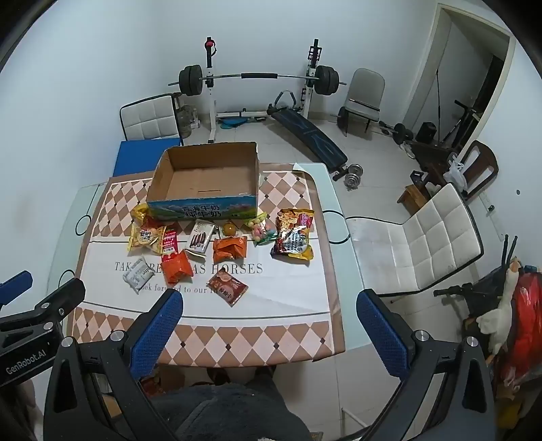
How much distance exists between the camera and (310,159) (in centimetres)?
189.3

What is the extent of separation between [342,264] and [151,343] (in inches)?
22.63

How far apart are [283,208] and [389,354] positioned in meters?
0.611

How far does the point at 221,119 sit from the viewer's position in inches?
82.76

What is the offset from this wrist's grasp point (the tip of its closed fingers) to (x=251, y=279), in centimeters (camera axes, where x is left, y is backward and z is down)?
(4.9, -41.7, 9.6)

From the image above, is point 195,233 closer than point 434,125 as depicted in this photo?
Yes

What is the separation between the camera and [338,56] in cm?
154.1

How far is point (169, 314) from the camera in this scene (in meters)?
0.104

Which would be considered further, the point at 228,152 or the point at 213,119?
the point at 213,119

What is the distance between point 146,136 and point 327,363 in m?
1.816

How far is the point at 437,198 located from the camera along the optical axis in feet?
2.490

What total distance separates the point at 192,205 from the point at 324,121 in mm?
2355

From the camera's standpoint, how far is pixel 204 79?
150.6cm

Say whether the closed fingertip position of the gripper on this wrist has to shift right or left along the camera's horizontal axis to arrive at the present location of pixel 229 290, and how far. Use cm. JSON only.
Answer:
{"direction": "left", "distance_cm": 10.7}

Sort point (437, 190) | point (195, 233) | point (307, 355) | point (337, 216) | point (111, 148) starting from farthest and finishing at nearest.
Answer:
point (437, 190) → point (111, 148) → point (337, 216) → point (195, 233) → point (307, 355)

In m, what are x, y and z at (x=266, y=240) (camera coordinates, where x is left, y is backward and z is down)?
(0.011, -0.607, 0.033)

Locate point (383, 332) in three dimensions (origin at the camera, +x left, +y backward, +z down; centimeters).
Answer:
(-5.7, -8.4, 5.2)

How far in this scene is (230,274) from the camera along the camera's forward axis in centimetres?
54.4

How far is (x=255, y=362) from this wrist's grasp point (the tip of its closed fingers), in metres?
0.423

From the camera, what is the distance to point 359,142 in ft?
6.999

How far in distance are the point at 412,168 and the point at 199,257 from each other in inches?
99.62

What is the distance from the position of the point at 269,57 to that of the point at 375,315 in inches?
90.65

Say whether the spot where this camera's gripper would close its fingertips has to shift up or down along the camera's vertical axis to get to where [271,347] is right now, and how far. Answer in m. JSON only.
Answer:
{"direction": "down", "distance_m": 0.253}

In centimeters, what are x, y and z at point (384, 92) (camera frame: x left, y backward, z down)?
(-140.8, -187.7, -168.0)

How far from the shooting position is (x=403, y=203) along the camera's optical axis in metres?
1.675

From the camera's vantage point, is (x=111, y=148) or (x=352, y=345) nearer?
(x=352, y=345)

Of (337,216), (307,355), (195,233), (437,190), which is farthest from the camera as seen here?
(437,190)
